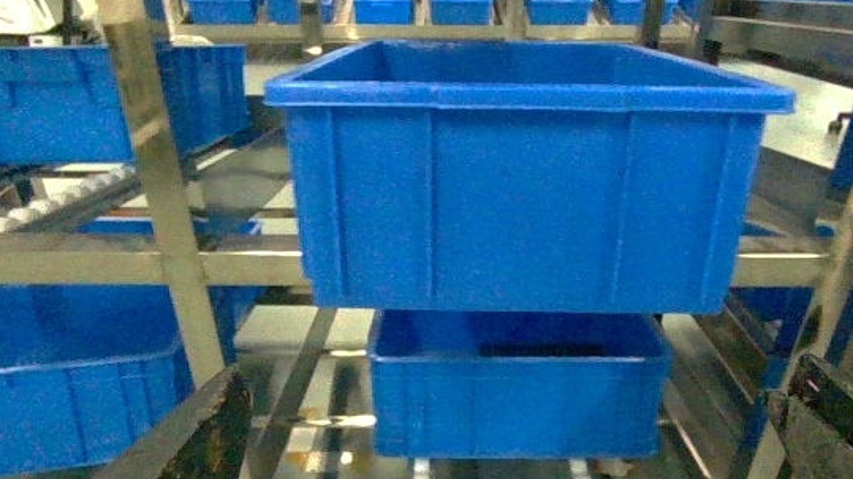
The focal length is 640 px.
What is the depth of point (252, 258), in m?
0.613
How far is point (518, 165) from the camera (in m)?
0.435
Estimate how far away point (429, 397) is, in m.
0.885
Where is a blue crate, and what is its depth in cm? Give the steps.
Location: (440, 154)
Edge pixels: (295, 171), (750, 180)
Span in the image = √((750 - 295)² + (180 - 171)²) = 455 px
Actual span ≈ 31.7 cm
Distance from the camera = focal length · actual span / span in the image = 640 · 31.7 / 455 = 44.6 cm
